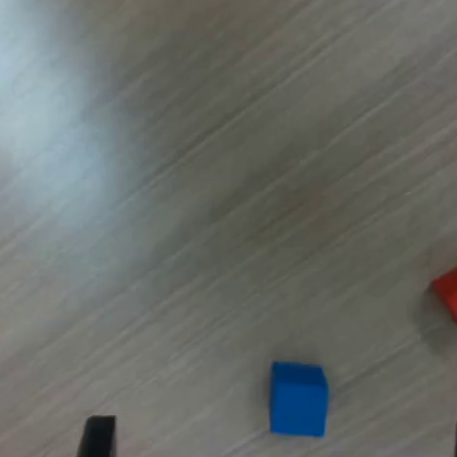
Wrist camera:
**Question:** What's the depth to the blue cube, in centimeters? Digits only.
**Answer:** 27.7

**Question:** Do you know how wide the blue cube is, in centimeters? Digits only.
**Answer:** 2.6

